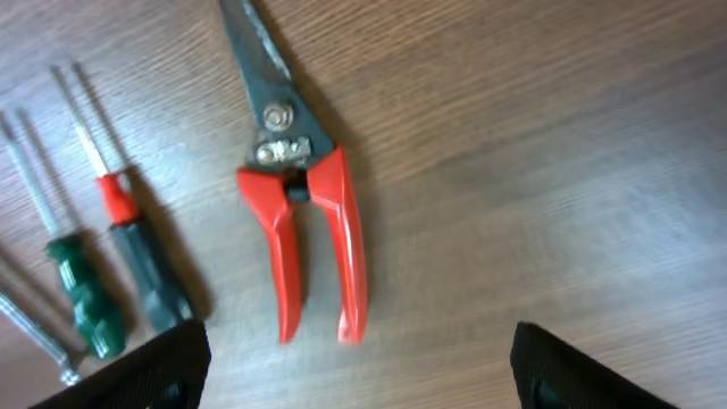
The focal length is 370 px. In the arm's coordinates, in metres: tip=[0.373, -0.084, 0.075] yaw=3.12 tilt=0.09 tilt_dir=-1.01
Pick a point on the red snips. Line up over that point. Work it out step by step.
Red snips: at (272, 210)
Spot straight below the gripper: (369, 212)
Gap right in the picture ≈ -0.043 m
Gap up in the picture ≈ 0.005 m
Picture right, in the arm's axes = (cos(yaw), sin(yaw)) = (cos(3.12), sin(3.12)) = (-1.000, 0.022)
Picture up, in the arm's axes = (-sin(yaw), cos(yaw)) = (-0.022, -1.000)
Move = gap right × picture right + gap up × picture up = -0.043 × (-1.000, 0.022) + 0.005 × (-0.022, -1.000) = (0.043, -0.006) m
New position = tip + move = (0.373, -0.084) + (0.043, -0.006) = (0.416, -0.090) m
Length of the move = √(0.043² + (-0.006)²) = 0.043 m
Lined up already (within 0.02 m)? 0.043 ≥ 0.02, so no
